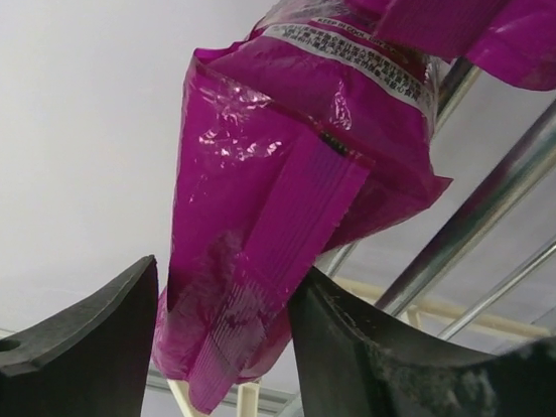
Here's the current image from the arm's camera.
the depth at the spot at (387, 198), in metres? 0.107 metres
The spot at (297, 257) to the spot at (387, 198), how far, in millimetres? 26 millimetres
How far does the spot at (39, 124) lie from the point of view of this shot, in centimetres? 37.3 centimetres
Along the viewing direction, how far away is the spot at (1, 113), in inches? 14.4 inches
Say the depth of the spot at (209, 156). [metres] 0.101 metres
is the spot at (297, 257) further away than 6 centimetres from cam Yep
